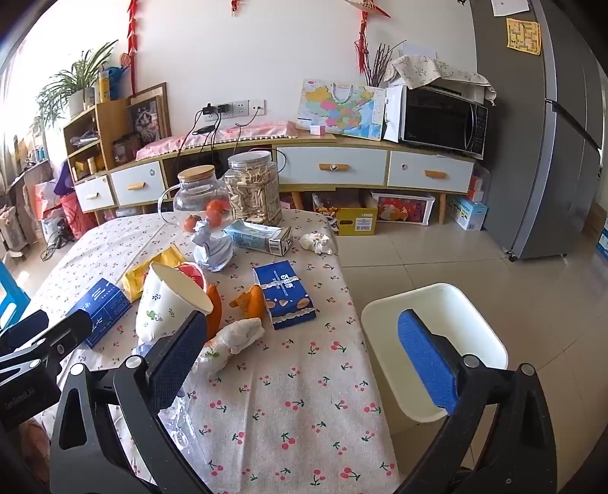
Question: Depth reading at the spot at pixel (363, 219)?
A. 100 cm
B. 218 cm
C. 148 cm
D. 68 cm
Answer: A

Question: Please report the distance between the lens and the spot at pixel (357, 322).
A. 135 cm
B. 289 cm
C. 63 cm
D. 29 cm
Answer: D

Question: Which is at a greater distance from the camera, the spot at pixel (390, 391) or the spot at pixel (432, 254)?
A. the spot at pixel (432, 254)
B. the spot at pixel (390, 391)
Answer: A

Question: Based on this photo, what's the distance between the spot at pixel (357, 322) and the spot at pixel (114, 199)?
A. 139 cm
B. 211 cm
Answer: A

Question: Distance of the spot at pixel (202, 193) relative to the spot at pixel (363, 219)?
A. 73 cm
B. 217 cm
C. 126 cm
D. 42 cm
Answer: A

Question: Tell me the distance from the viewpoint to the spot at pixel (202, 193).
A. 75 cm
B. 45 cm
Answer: B

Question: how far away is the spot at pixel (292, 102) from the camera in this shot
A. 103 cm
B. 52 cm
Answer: A

